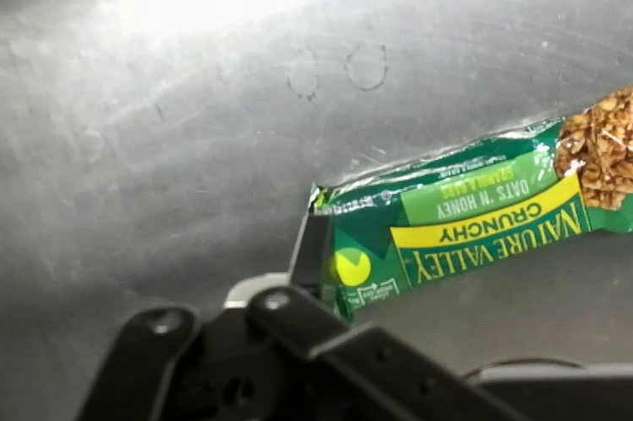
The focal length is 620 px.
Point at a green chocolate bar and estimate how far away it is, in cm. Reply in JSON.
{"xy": [569, 176], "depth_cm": 21.1}
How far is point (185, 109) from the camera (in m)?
0.228
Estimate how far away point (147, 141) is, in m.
0.230
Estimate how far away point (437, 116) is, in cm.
23.1
